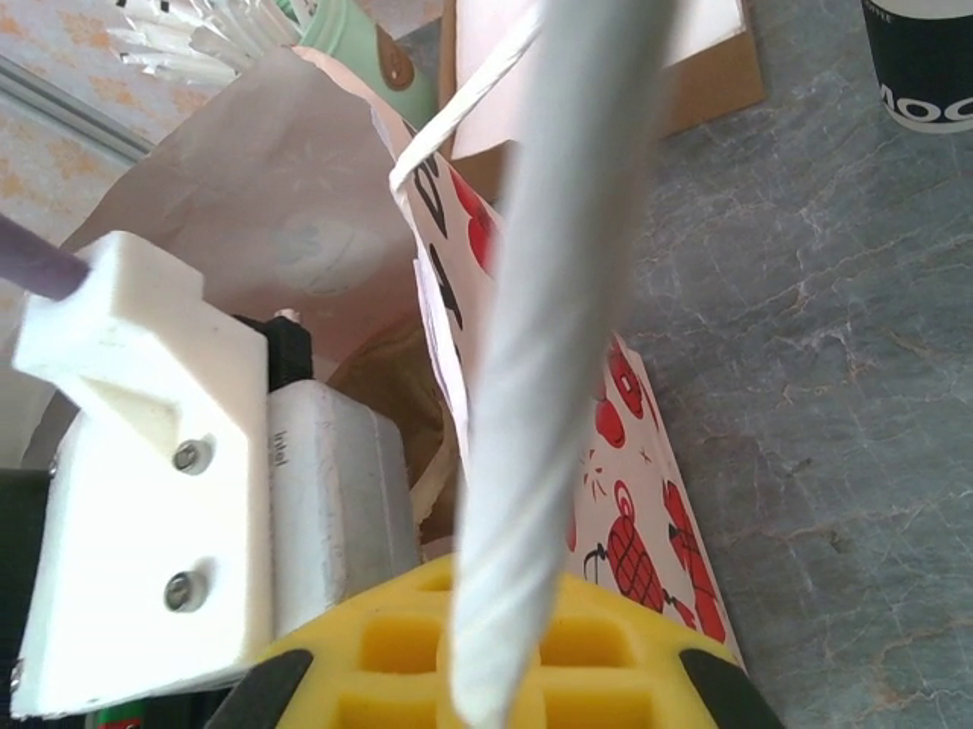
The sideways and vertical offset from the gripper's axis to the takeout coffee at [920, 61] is 0.186 metres right and 0.077 metres up.
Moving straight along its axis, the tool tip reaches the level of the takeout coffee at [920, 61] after 0.220 metres.
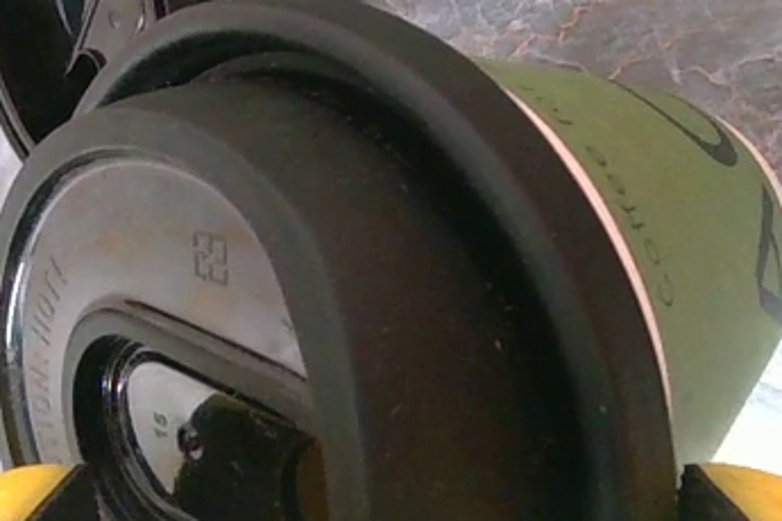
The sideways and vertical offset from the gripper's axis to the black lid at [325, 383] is 0.005 metres left and 0.027 metres up.
